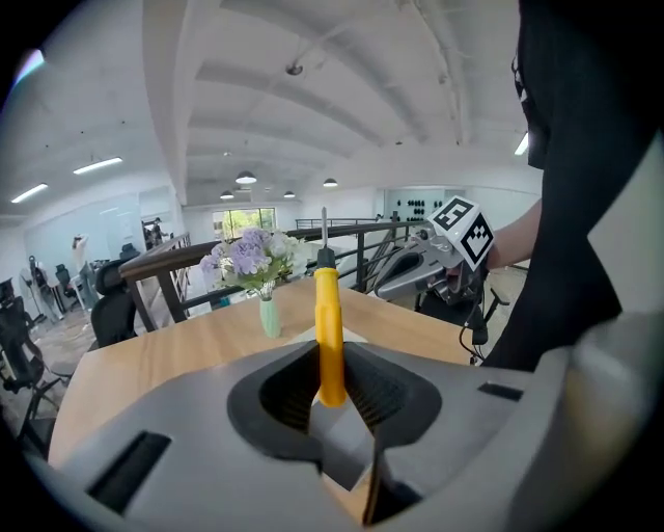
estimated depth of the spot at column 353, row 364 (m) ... 0.09
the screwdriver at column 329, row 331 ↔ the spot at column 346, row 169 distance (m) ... 6.41
